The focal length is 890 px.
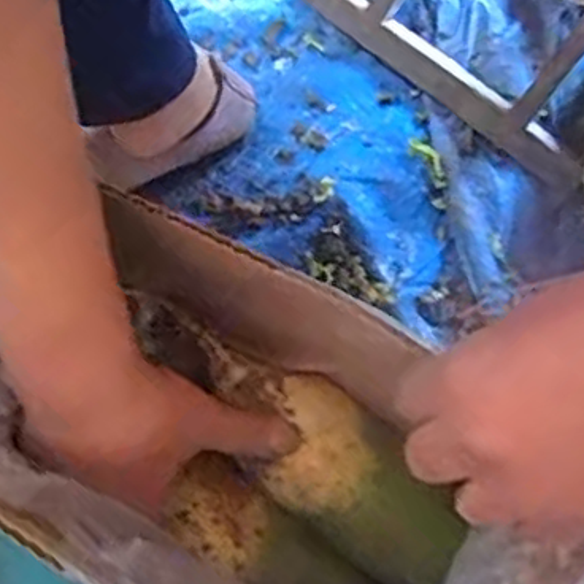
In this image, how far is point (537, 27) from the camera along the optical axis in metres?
0.724

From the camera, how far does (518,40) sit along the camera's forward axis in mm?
718

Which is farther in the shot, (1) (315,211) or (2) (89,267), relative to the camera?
(1) (315,211)

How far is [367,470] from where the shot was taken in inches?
17.30

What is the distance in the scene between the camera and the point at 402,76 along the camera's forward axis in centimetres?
71.5

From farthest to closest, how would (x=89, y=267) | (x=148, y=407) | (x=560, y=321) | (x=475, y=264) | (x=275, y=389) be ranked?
(x=475, y=264)
(x=275, y=389)
(x=148, y=407)
(x=89, y=267)
(x=560, y=321)

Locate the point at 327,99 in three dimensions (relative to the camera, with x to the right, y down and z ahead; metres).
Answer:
(0.029, -0.158, 0.719)

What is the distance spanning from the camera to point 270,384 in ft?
1.447

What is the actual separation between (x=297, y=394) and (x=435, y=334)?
0.835 feet

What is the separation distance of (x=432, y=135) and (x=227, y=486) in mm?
359

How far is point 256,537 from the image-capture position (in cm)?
45.3

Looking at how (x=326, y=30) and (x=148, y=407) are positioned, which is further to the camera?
(x=326, y=30)

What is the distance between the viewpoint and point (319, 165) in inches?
27.74

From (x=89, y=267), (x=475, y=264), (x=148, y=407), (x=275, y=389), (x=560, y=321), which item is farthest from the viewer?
(x=475, y=264)

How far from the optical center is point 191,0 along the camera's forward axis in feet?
2.404

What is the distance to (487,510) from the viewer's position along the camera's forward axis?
31.0 centimetres

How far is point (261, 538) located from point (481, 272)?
30.7 centimetres

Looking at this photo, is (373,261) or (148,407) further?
(373,261)

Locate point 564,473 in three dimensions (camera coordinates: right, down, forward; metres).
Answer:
(0.081, 0.053, 0.272)

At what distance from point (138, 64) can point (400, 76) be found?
0.855ft

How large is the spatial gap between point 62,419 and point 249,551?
148 mm

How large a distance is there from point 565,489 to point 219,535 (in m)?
0.221

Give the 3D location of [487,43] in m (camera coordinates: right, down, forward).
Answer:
(0.159, -0.202, 0.717)
